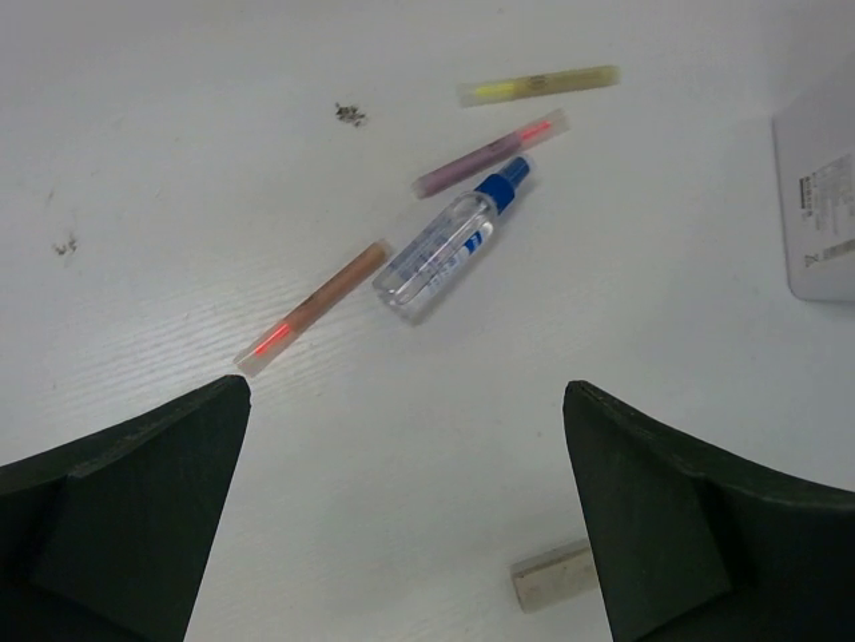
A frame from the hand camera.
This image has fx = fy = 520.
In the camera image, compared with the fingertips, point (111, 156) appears higher.
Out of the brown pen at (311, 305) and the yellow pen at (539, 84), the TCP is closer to the brown pen.
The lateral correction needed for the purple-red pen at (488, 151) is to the right.
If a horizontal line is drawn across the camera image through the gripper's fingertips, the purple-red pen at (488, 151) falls above it.
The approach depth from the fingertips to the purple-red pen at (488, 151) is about 23 cm.
